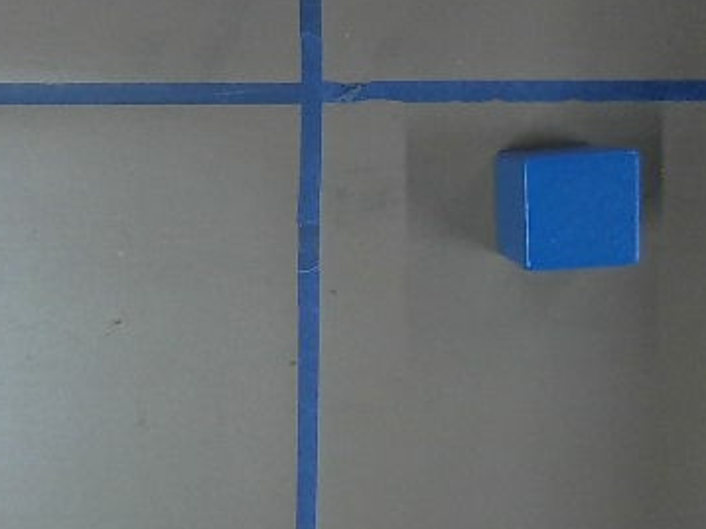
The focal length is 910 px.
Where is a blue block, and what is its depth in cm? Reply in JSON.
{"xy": [568, 204], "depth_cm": 38.7}
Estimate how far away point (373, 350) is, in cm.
44.9
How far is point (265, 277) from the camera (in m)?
0.44
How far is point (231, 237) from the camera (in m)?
0.44
